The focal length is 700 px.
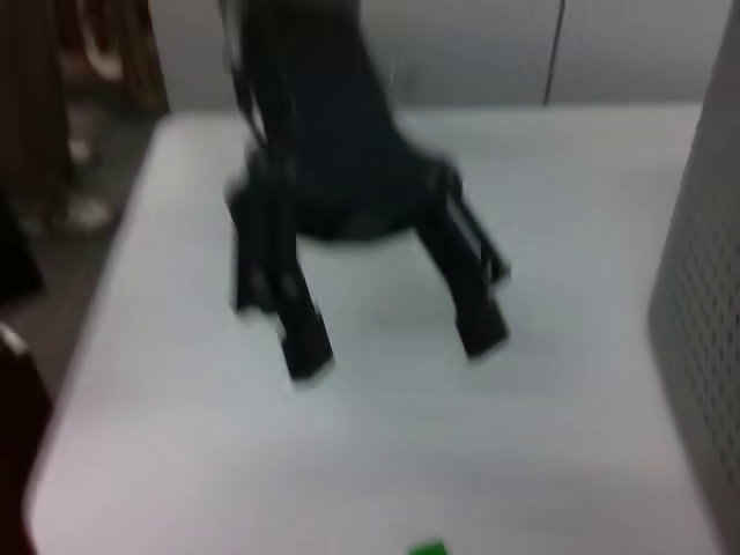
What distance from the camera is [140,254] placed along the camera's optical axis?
0.440m

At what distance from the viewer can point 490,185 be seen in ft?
1.643

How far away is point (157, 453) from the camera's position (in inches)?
13.21

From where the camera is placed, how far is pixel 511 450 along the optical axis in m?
0.338

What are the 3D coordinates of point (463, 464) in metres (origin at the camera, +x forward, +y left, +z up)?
(0.332, -0.041, -0.086)

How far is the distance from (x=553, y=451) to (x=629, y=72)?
0.469m

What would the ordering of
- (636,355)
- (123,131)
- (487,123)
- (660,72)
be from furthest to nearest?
(123,131) > (660,72) > (487,123) > (636,355)

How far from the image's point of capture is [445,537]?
0.306 metres

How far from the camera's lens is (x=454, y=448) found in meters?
0.338

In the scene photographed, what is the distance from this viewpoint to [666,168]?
0.520 m

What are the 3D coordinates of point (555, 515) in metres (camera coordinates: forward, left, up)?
(0.314, -0.079, -0.104)

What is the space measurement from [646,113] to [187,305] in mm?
403

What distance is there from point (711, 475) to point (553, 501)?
0.228 ft

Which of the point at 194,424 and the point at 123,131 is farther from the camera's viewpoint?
the point at 123,131

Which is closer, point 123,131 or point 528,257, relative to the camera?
point 528,257

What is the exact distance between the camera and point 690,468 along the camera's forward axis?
0.331 metres

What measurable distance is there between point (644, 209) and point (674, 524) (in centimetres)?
23.6

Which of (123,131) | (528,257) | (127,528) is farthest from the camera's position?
(123,131)

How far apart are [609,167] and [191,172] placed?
1.002 feet

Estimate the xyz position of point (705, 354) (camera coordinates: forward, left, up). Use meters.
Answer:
(0.320, -0.149, -0.033)

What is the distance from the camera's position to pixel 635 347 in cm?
38.7

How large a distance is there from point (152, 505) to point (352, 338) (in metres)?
0.133

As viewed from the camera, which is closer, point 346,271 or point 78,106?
point 346,271
